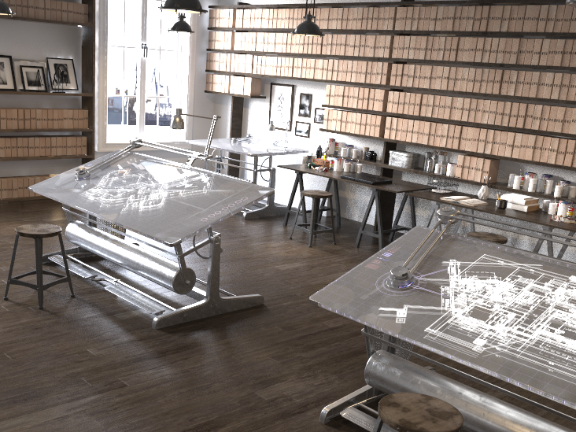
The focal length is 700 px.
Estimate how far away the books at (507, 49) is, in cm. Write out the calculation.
Opposite edges: (509, 38), (506, 63)
Actual size ≈ 23.4 cm
Apparent size = √((509 − 506)² + (63 − 38)²) = 25 px
Distance from the camera = focal length × actual size ÷ apparent size = 700 × 23.4 ÷ 25 = 655.2 cm
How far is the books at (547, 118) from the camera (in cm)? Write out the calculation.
Opposite edges: (550, 106), (545, 130)
Actual size ≈ 21.9 cm
Apparent size = √((550 − 545)² + (130 − 106)²) = 25 px
Distance from the camera = focal length × actual size ÷ apparent size = 700 × 21.9 ÷ 25 = 613.2 cm
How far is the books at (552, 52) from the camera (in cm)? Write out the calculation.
Opposite edges: (554, 39), (549, 65)
Actual size ≈ 23.4 cm
Apparent size = √((554 − 549)² + (65 − 39)²) = 26 px
Distance from the camera = focal length × actual size ÷ apparent size = 700 × 23.4 ÷ 26 = 630.0 cm
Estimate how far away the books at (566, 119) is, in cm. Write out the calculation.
Opposite edges: (567, 107), (561, 131)
Actual size ≈ 22.0 cm
Apparent size = √((567 − 561)² + (131 − 107)²) = 25 px
Distance from the camera = focal length × actual size ÷ apparent size = 700 × 22.0 ÷ 25 = 616.0 cm
